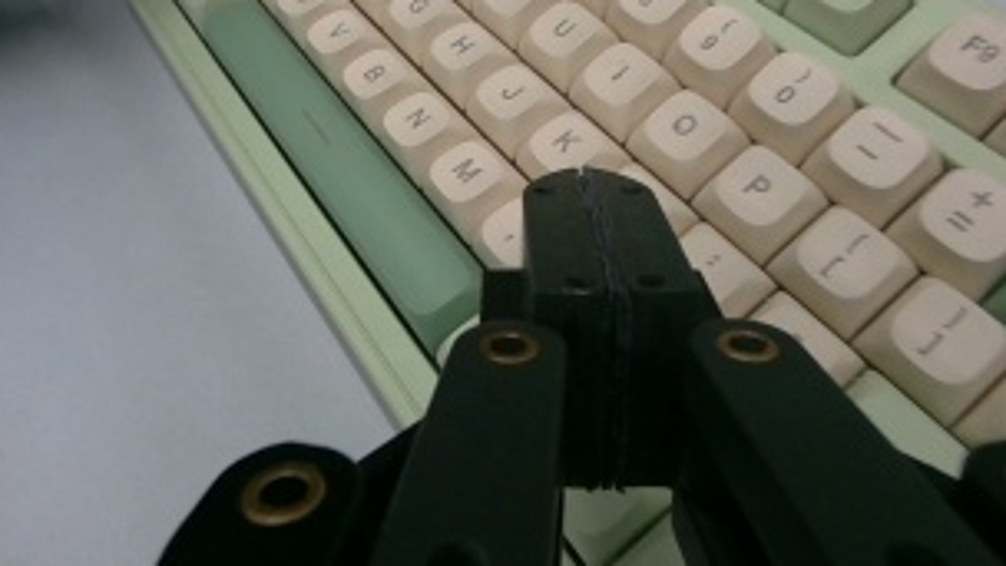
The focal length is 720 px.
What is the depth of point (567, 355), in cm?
7.3
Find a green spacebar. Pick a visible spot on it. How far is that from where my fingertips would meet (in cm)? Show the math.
Where the fingertips would meet: pixel (575, 223), depth ≈ 11.2 cm
Green spacebar: pixel (425, 269), depth ≈ 13.9 cm
Forward = object depth - fingertip depth = 13.9 - 11.2 = 2.7 cm
Right of the fingertips ≈ -2.7 cm
Down from the fingertips ≈ 1.1 cm
Distance = √(forward² + right² + down²) = √(2.7² + (-2.7)² + 1.1²) = 4.0 cm
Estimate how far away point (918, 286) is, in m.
0.118
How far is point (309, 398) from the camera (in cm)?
15.9
